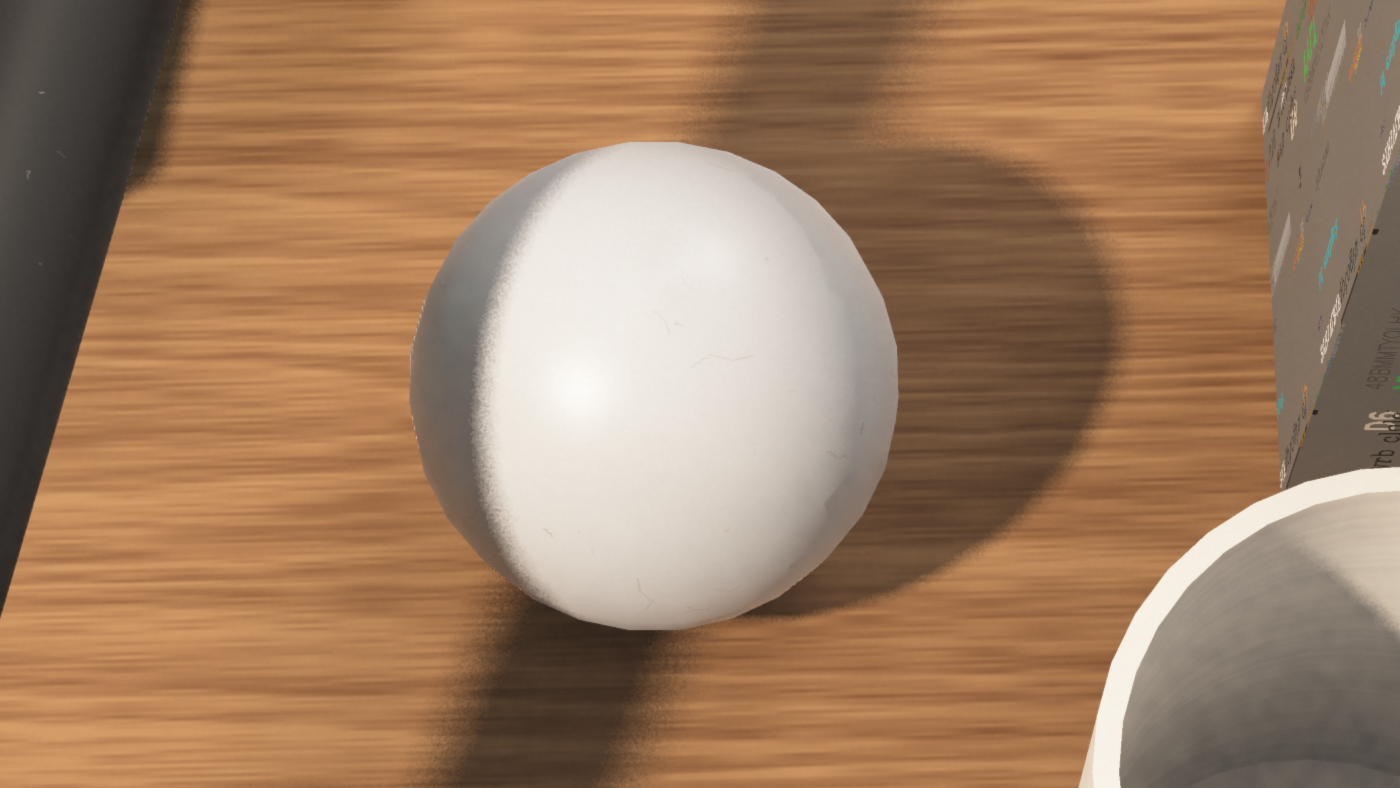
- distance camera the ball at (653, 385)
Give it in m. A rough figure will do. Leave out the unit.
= 0.56
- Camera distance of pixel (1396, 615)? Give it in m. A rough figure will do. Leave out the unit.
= 0.55
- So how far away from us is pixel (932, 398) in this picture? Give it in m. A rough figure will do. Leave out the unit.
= 0.63
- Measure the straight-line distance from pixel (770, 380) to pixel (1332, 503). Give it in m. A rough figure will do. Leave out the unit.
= 0.08
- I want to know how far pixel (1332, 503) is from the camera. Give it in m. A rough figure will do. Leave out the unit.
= 0.51
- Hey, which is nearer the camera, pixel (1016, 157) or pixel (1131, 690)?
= pixel (1131, 690)
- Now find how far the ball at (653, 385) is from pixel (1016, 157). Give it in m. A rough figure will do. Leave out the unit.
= 0.11
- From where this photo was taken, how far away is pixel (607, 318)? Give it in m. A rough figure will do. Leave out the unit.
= 0.56
